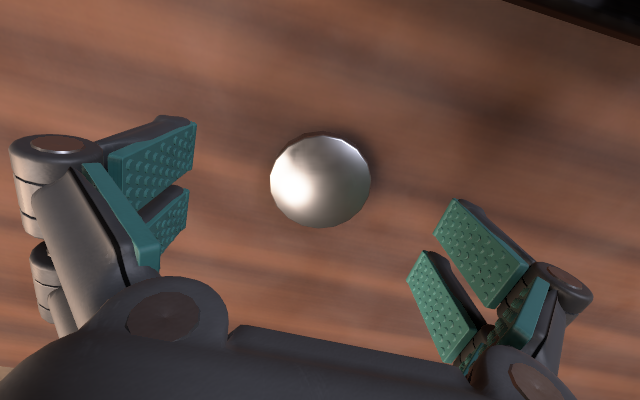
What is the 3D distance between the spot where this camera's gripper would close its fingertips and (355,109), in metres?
0.057

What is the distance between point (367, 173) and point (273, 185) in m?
0.051

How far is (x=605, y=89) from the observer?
0.140 meters

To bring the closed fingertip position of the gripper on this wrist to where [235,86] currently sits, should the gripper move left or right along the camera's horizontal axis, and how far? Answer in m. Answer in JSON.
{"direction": "left", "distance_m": 0.039}

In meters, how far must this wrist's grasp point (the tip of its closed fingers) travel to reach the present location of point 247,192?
0.053

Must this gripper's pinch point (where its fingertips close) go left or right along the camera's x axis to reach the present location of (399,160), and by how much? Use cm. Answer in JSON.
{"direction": "right", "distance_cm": 4.6}

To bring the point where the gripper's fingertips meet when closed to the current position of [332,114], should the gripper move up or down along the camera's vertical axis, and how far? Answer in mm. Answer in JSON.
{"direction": "up", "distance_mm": 49}

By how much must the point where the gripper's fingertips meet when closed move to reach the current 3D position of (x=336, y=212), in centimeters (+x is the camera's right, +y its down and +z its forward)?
(1.1, 0.1, 2.6)

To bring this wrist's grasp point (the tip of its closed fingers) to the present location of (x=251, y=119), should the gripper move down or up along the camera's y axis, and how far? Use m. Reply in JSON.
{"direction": "up", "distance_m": 0.047}

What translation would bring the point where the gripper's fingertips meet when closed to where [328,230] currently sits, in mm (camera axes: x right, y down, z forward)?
(7, 13, 46)

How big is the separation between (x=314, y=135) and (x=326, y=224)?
0.169 ft

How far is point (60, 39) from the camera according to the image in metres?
0.127

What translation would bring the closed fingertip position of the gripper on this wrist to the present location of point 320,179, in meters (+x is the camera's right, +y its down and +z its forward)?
(0.002, -0.016, 0.016)

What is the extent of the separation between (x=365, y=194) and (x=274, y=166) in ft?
0.169

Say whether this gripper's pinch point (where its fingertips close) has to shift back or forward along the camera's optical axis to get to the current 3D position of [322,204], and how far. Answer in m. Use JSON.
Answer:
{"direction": "forward", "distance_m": 0.023}

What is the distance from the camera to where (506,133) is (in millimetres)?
149

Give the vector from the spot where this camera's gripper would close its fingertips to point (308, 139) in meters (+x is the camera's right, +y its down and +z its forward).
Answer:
(-0.004, -0.036, 0.011)

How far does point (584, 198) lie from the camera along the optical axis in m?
0.167

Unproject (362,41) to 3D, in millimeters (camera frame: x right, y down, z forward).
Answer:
(20, -73, 129)

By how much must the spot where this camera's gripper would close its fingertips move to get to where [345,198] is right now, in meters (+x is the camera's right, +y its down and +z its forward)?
(0.015, -0.006, 0.022)
